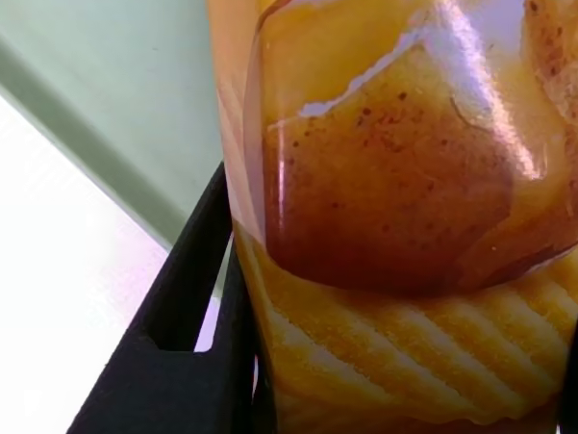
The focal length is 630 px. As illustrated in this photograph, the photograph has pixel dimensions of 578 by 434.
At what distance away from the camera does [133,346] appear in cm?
8.8

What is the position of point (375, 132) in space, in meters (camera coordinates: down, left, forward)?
(-0.010, -0.010, 0.072)

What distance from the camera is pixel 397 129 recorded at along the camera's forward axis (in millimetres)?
71

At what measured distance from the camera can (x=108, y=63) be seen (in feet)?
0.649

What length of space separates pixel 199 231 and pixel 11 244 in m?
0.138

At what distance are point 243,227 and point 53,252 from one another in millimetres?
155

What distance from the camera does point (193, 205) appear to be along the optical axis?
0.208 meters

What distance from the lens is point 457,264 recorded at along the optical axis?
78 millimetres

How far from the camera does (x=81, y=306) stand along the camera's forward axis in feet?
0.739

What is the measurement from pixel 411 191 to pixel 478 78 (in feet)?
0.050

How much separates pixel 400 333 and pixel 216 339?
2.6 cm

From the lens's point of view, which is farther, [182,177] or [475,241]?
[182,177]

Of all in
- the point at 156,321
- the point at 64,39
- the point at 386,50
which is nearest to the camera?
the point at 386,50

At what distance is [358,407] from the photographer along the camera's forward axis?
0.090 metres

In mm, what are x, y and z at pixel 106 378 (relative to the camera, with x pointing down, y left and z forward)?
(21, 24, 84)

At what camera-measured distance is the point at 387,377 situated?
0.087 meters

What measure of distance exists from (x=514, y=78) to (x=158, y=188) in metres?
0.155

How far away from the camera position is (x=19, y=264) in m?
0.223

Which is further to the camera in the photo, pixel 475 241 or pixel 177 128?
pixel 177 128

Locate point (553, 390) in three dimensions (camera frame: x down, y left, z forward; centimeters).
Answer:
(2.5, -3.8, 8.9)

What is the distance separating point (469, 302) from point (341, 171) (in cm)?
2.5

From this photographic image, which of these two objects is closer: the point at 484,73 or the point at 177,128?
the point at 484,73

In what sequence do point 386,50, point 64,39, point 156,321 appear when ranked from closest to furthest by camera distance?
point 386,50 < point 156,321 < point 64,39
